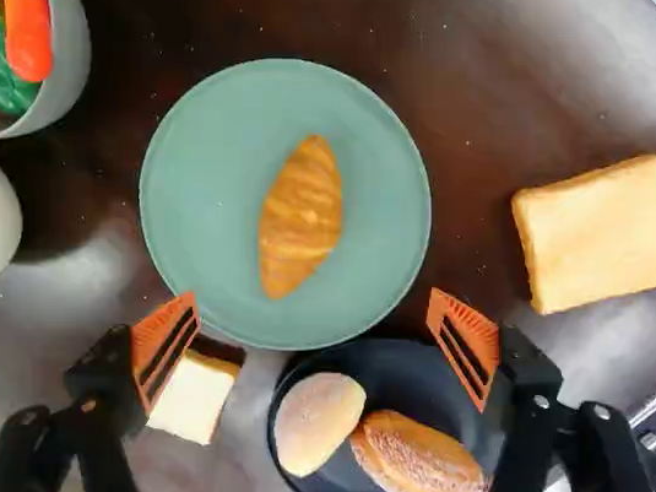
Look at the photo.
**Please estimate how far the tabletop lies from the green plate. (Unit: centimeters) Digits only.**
25.5

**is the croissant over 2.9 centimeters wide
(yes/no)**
yes

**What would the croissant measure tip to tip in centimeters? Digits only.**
11.9

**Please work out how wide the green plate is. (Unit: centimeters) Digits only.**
25.7

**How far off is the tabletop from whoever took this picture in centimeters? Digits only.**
21.8

